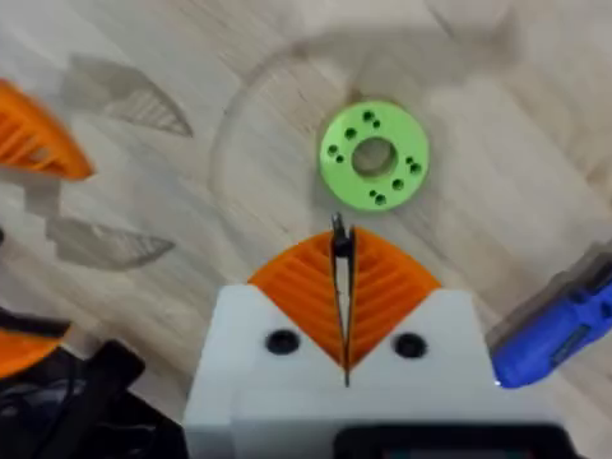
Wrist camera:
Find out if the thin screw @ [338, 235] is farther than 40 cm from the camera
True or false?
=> False
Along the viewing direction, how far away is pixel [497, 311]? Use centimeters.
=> 44.2
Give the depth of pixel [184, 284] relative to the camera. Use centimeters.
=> 44.3
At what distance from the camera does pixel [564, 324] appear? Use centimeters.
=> 40.3
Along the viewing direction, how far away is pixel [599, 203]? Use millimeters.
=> 402
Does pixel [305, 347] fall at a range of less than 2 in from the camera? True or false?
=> False
